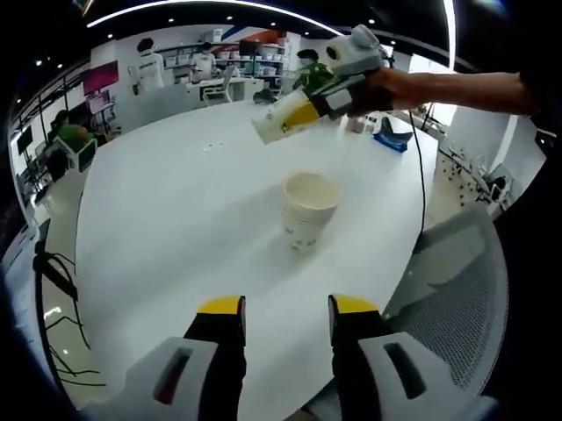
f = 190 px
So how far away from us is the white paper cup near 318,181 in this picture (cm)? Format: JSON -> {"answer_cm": 25.5}
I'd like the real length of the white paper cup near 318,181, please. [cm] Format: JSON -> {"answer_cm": 11.4}
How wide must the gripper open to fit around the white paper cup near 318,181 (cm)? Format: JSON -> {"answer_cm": 6.2}
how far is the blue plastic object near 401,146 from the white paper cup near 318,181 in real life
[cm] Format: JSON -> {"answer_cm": 70.7}
